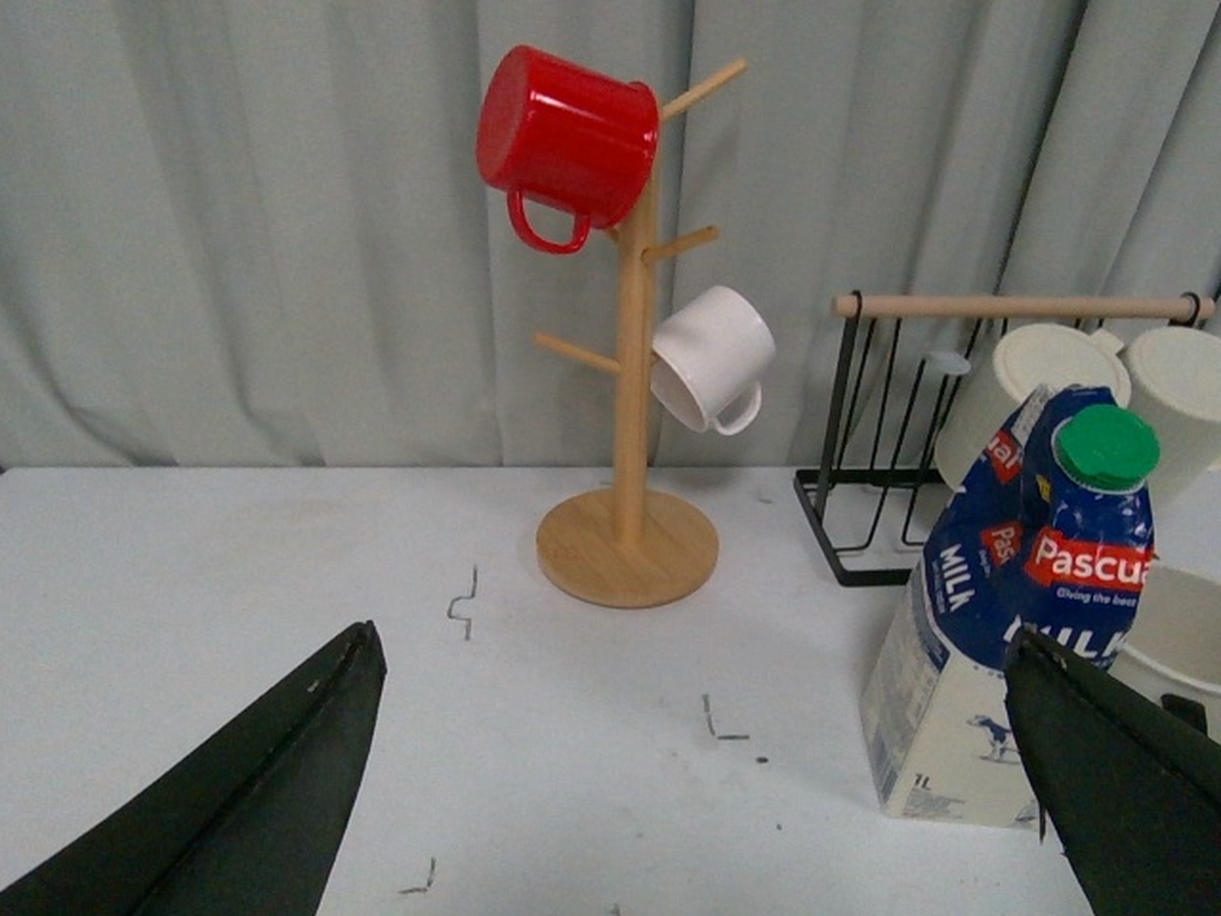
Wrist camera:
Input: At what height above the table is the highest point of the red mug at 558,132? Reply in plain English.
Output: Its top is 12.0 inches up.
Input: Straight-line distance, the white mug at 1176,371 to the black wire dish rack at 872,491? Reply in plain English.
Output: ~8.7 inches
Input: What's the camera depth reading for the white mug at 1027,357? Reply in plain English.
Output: That's 17.1 inches.
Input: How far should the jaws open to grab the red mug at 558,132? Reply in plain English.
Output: I'd say 3.5 inches.
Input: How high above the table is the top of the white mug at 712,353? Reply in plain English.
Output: Its top is 6.7 inches up.
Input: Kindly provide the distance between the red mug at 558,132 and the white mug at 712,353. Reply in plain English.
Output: roughly 6.5 inches
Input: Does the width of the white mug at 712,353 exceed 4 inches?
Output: No.
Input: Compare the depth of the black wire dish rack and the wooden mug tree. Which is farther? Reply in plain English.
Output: The more distant is the black wire dish rack.
